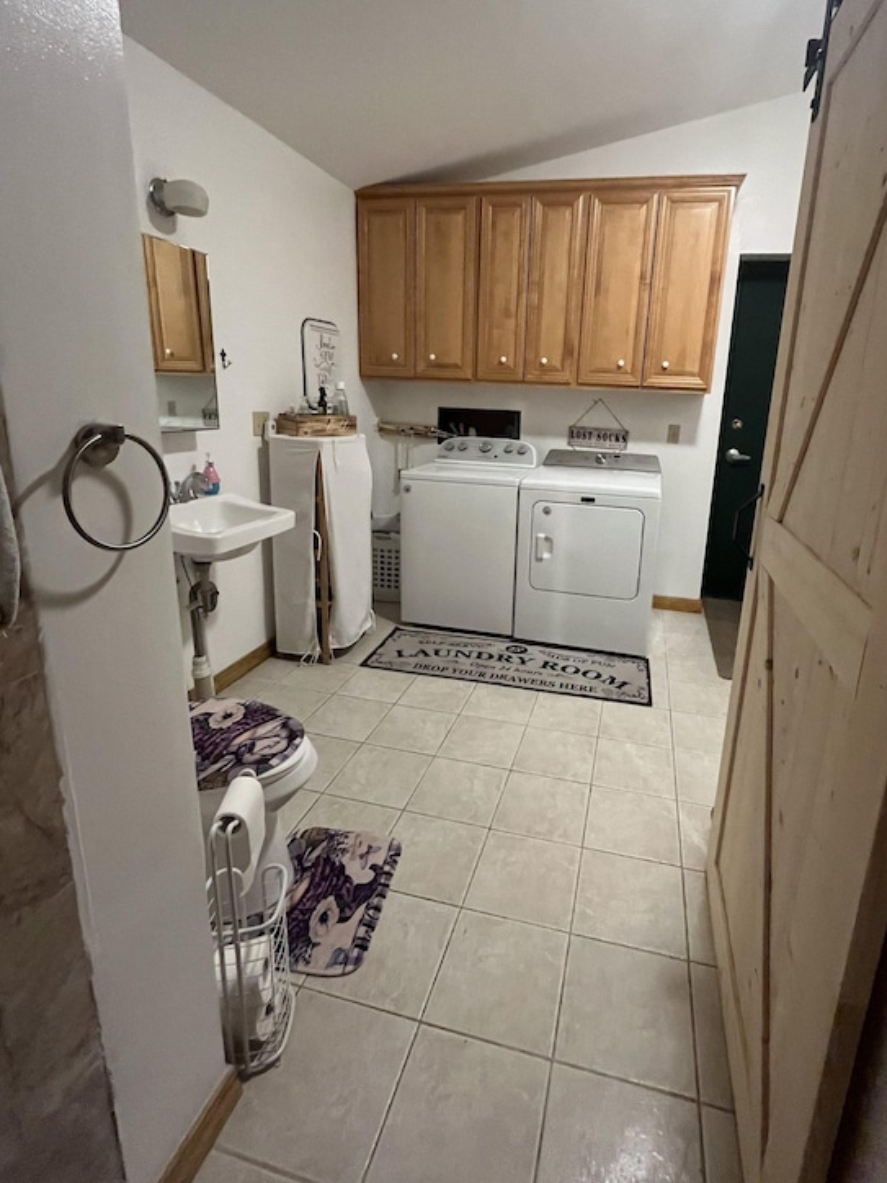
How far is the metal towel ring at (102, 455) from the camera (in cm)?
66.1
